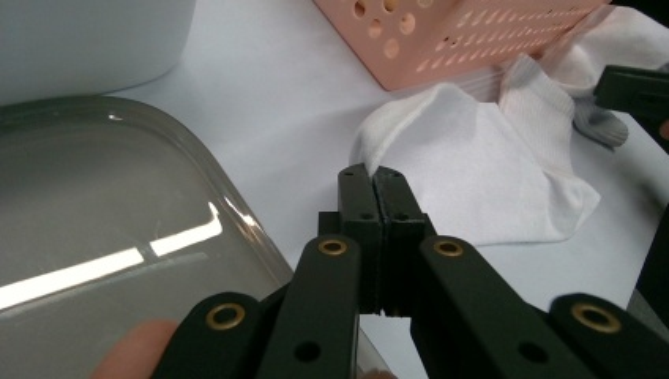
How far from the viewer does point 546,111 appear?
0.26 metres

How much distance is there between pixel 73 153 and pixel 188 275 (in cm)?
5.2

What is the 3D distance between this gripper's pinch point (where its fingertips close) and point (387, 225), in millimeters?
31

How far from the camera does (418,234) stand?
3.18 inches

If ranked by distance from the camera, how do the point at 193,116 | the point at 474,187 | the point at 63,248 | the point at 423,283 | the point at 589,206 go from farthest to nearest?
the point at 589,206
the point at 474,187
the point at 193,116
the point at 63,248
the point at 423,283

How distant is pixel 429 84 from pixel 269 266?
163mm

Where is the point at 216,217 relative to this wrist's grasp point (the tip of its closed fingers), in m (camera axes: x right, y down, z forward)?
(-0.050, 0.003, 0.003)

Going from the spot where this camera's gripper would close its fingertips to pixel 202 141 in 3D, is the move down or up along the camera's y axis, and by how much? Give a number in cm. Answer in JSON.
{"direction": "up", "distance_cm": 2.5}

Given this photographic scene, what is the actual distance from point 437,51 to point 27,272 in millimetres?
186

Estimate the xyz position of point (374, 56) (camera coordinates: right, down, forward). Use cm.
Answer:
(2.3, -7.4, 19.1)

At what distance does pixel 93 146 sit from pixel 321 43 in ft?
0.43

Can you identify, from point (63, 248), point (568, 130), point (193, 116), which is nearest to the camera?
point (63, 248)

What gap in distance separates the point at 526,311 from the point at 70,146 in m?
0.13

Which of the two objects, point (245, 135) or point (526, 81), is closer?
point (245, 135)

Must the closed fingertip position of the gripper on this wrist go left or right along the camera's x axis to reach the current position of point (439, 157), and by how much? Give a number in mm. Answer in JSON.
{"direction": "right", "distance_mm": 41}

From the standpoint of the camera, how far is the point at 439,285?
0.06 meters

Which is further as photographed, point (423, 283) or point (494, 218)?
point (494, 218)

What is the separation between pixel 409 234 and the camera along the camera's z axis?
8.1 centimetres

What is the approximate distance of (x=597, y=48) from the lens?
0.28m

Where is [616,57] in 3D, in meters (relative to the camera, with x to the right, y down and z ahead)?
(0.231, -0.107, 0.276)

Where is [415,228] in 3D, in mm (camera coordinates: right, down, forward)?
(19, 9, 80)

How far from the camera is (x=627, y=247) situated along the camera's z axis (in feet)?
0.76

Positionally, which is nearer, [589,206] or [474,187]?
[474,187]

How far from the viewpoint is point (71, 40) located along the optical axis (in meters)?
0.10

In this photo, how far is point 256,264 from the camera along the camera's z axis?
0.11m

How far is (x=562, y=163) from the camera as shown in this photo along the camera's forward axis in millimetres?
236

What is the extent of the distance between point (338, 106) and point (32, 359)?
0.14 m
